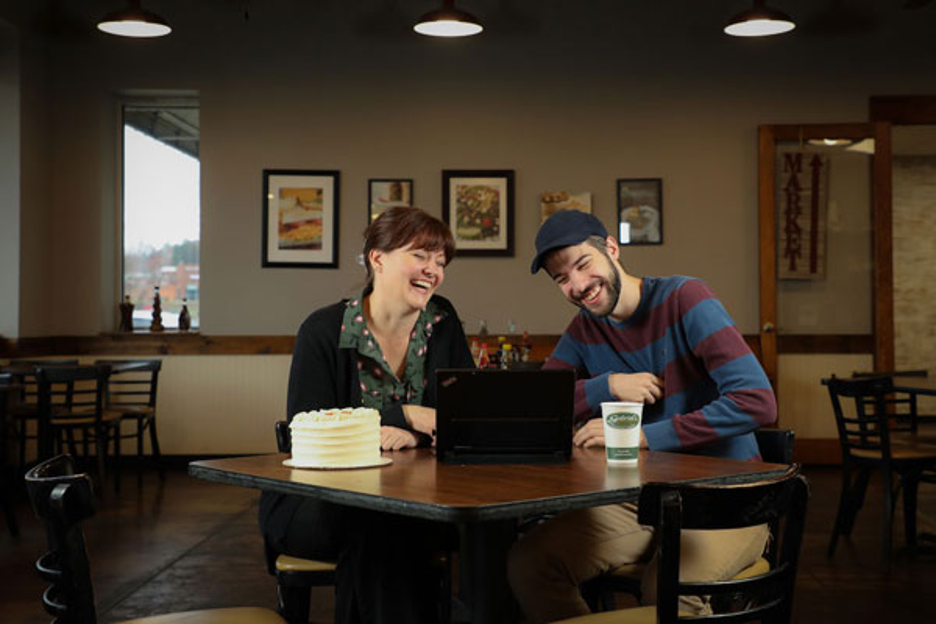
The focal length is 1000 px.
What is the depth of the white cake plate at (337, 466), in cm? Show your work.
Edges: (282, 464), (392, 463)
Real size ≈ 22.2 cm
Size in the image = sqrt((392 - 282)^2 + (464 - 463)^2) = 110 px
Depth = focal length * real size / size in the image = 1000 * 22.2 / 110 = 201.8 cm
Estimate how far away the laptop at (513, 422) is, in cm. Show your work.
Edges: (435, 416), (573, 416)
Real size ≈ 29.1 cm
Size in the image = 573 - 435 = 138 px
Depth = focal length * real size / size in the image = 1000 * 29.1 / 138 = 210.9 cm
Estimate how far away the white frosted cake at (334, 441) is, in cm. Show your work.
Edges: (290, 440), (380, 436)
Real size ≈ 18.2 cm
Size in the image = sqrt((380 - 290)^2 + (440 - 436)^2) = 90 px
Depth = focal length * real size / size in the image = 1000 * 18.2 / 90 = 202.2 cm
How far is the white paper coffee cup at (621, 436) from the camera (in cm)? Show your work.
Edges: (621, 402), (621, 464)
Real size ≈ 13.0 cm
Size in the image = 464 - 402 = 62 px
Depth = focal length * real size / size in the image = 1000 * 13.0 / 62 = 209.7 cm
